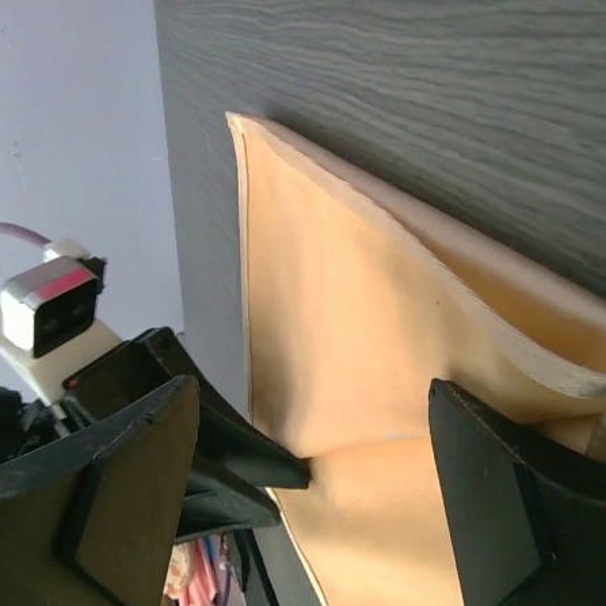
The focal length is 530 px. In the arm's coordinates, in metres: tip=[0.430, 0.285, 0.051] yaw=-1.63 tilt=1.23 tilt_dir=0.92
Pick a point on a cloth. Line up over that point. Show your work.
Cloth: at (376, 297)
Where the gripper would land: (409, 371)
Error right in the picture ≈ -0.020 m
Error up in the picture ≈ 0.019 m
Picture right, in the arm's axes = (cos(yaw), sin(yaw)) = (cos(-1.63), sin(-1.63)) = (-0.059, -0.998)
Picture up, in the arm's axes = (-sin(yaw), cos(yaw)) = (0.998, -0.059)
Move = error right * picture right + error up * picture up = -0.020 * (-0.059, -0.998) + 0.019 * (0.998, -0.059) = (0.020, 0.019) m
Goal = tip + move = (0.430, 0.285) + (0.020, 0.019) = (0.450, 0.304) m
Distance to move = sqrt(0.020^2 + 0.019^2) = 0.028 m
Lined up before the move (within 0.02 m)? 0.028 >= 0.02, so no
